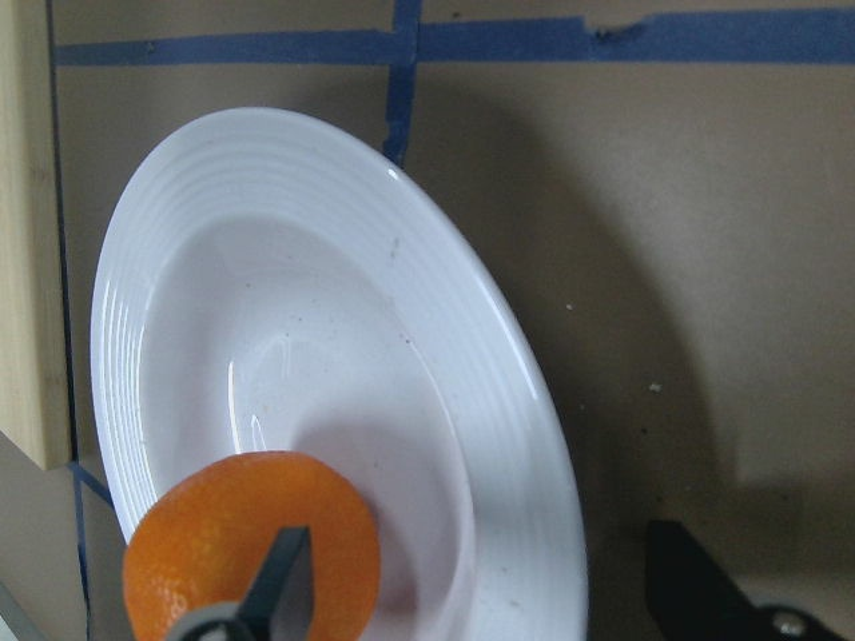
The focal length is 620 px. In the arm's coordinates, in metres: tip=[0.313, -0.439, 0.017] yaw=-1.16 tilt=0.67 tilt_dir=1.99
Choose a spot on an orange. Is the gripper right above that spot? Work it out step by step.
Orange: pixel (197, 550)
Going straight down, the gripper lands at: (475, 544)
Offset right in the picture ≈ -0.062 m
Offset up in the picture ≈ -0.004 m
Picture right, in the arm's axes = (cos(yaw), sin(yaw)) = (cos(-1.16), sin(-1.16)) = (0.399, -0.917)
Picture up, in the arm's axes = (-sin(yaw), cos(yaw)) = (0.917, 0.399)
Move = offset right · picture right + offset up · picture up = -0.062 · (0.399, -0.917) + (-0.004) · (0.917, 0.399) = (-0.028, 0.055) m
New position = tip + move = (0.313, -0.439) + (-0.028, 0.055) = (0.285, -0.384) m
Distance to move = √((-0.028)² + 0.055²) = 0.062 m
Lined up (within 0.02 m)? 0.062 ≥ 0.02, so no
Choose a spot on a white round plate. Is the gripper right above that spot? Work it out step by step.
White round plate: pixel (291, 301)
Going straight down, the gripper lands at: (475, 544)
Offset right in the picture ≈ -0.081 m
Offset up in the picture ≈ 0.059 m
Picture right, in the arm's axes = (cos(yaw), sin(yaw)) = (cos(-1.16), sin(-1.16)) = (0.399, -0.917)
Picture up, in the arm's axes = (-sin(yaw), cos(yaw)) = (0.917, 0.399)
Move = offset right · picture right + offset up · picture up = -0.081 · (0.399, -0.917) + 0.059 · (0.917, 0.399) = (0.022, 0.098) m
New position = tip + move = (0.313, -0.439) + (0.022, 0.098) = (0.335, -0.341) m
Distance to move = √(0.022² + 0.098²) = 0.100 m
Lined up (within 0.02 m)? 0.100 ≥ 0.02, so no
